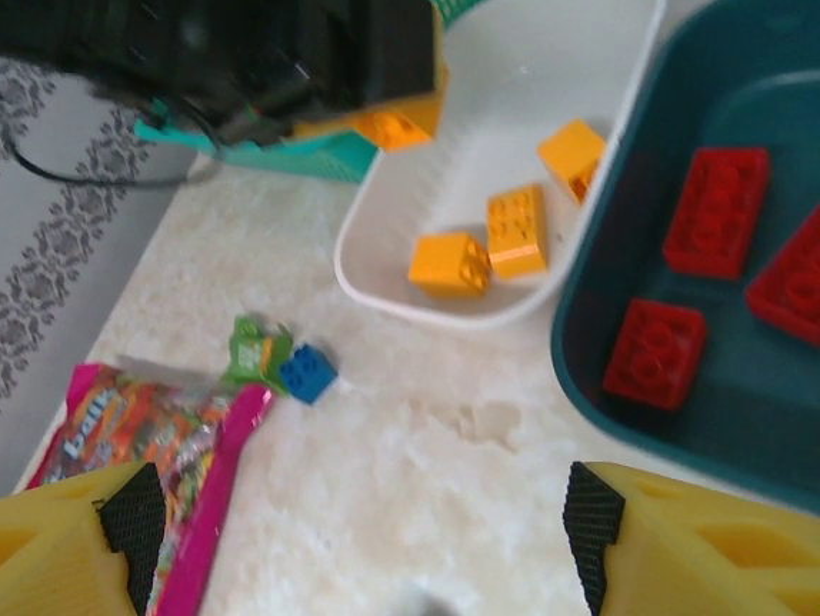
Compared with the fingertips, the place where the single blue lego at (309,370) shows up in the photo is higher.
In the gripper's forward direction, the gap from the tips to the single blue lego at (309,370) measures 0.26m.
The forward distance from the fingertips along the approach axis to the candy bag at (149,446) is 0.27m.
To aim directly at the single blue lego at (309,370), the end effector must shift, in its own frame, down.
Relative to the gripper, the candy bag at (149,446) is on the left.
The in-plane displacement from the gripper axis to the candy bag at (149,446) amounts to 0.17m to the left and 0.24m down.
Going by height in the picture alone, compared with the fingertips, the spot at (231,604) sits lower.
